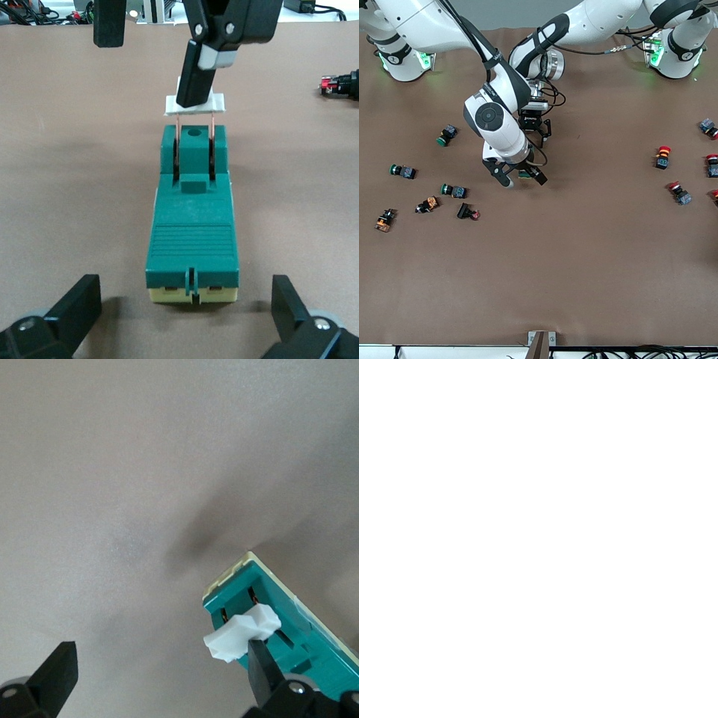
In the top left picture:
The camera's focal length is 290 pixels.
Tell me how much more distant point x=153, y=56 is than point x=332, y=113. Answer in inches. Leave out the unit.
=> 6.4
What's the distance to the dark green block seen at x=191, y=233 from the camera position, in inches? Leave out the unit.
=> 5.7
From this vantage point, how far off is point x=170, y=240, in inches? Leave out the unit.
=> 5.6
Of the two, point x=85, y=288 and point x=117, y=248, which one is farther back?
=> point x=117, y=248
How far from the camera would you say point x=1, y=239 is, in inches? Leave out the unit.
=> 7.5
